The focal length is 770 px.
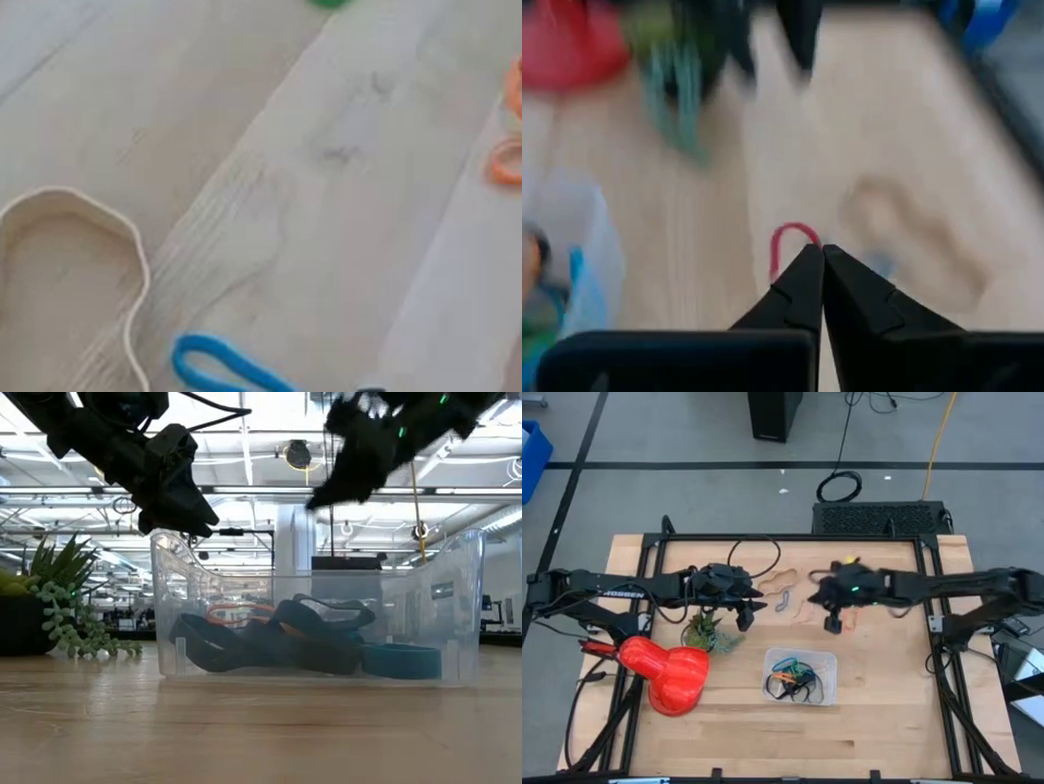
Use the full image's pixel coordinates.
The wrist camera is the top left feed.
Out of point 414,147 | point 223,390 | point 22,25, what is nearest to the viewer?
point 223,390

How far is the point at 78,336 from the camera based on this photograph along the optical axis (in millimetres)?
285

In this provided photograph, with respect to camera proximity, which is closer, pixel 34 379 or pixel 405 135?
pixel 34 379

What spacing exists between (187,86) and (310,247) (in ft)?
0.337

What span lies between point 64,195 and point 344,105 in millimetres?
130

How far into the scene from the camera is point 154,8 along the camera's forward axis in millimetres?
401

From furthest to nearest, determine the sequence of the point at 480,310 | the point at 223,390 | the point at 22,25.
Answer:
the point at 22,25
the point at 480,310
the point at 223,390

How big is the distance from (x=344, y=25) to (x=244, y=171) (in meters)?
0.112

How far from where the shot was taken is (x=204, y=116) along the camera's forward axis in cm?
35.6

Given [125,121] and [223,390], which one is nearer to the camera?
[223,390]

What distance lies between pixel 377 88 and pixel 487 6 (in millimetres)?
98

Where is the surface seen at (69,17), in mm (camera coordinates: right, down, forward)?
(-86, -82, 394)

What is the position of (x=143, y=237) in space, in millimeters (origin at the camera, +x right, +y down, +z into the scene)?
(-44, 17, 314)

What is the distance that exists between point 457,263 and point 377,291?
3.8cm

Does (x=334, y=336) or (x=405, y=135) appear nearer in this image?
(x=334, y=336)

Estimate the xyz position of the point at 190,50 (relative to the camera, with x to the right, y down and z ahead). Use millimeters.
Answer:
(-31, -67, 383)

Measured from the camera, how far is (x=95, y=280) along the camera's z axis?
0.986 ft

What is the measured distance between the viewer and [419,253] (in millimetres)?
310

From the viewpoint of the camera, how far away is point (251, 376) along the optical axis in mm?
273

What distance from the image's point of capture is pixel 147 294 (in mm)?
288

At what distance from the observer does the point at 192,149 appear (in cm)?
34.3

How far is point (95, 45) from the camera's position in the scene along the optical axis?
382mm

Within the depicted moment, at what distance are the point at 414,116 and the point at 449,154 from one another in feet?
0.089
